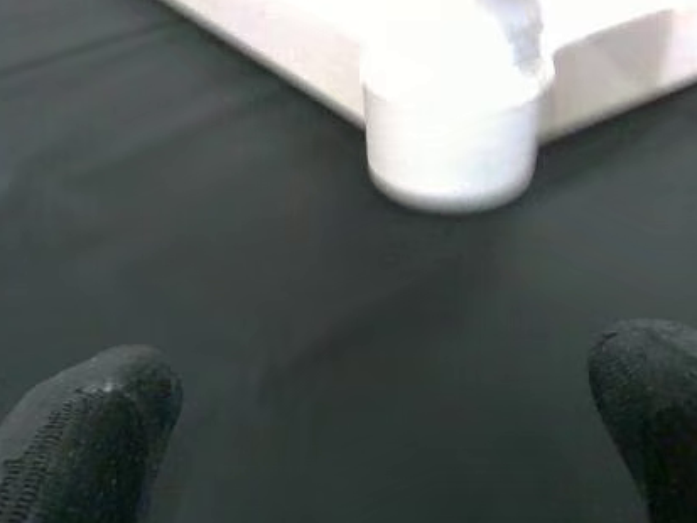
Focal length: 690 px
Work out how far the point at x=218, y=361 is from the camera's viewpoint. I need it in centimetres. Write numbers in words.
Seventeen centimetres.
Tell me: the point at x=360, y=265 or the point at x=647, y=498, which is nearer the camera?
The point at x=647, y=498.
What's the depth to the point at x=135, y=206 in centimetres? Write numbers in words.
Twenty-three centimetres.
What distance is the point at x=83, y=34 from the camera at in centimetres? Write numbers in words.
Thirty-five centimetres.
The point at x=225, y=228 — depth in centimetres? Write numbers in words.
Twenty-one centimetres.
